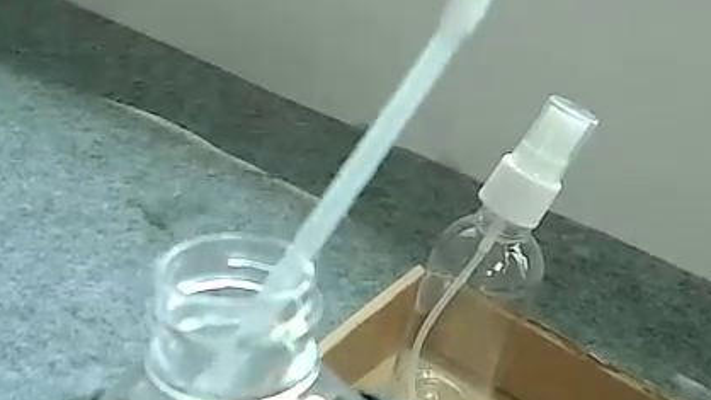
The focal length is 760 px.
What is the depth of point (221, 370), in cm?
9.6
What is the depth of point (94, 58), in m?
0.57
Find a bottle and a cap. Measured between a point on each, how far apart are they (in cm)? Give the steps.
Bottle: pixel (485, 264), depth ≈ 27.9 cm
Cap: pixel (523, 186), depth ≈ 25.9 cm
Gap across the image ≈ 2.7 cm
Depth gap = 27.9 - 25.9 = 2.0 cm
Total distance = √(gap across the image² + depth gap²) = √(2.7² + 2.0²) = 3.4 cm
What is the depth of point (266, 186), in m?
0.47
